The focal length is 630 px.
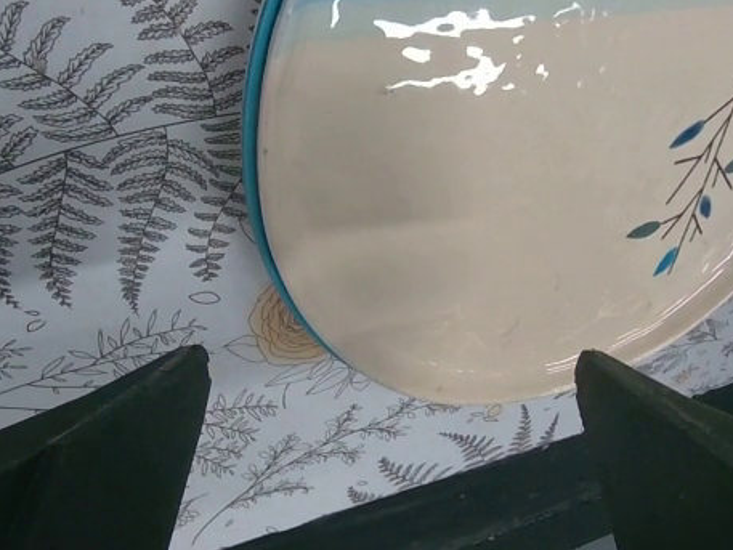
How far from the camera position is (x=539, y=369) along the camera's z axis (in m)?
0.233

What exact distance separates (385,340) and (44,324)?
99 mm

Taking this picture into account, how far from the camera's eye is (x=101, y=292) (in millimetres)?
180

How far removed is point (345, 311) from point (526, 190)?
65 mm

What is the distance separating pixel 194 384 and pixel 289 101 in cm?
6.7

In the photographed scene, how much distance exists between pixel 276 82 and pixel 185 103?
1.33 inches

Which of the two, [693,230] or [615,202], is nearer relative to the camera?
[615,202]

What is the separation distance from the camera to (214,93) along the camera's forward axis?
162 millimetres

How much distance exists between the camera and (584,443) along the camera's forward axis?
33.9 centimetres

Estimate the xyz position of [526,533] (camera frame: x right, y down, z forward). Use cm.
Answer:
(9.5, 15.3, 36.5)

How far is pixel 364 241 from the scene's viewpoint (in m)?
0.175

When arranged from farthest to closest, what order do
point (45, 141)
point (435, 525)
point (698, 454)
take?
point (435, 525) → point (45, 141) → point (698, 454)

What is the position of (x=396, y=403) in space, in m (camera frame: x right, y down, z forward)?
(0.013, 0.052, 0.256)

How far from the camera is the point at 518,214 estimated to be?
189 millimetres

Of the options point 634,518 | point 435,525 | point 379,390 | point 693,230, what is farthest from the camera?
point 435,525

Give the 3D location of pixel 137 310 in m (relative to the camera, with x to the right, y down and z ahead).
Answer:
(-0.067, 0.010, 0.188)

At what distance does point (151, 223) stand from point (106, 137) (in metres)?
0.026

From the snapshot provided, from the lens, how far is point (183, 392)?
0.135 m

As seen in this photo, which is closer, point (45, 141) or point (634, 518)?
point (634, 518)

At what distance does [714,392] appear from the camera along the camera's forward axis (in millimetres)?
363

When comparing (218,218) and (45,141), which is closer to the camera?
(45,141)

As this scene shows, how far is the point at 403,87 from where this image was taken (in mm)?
153

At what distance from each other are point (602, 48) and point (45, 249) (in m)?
0.156
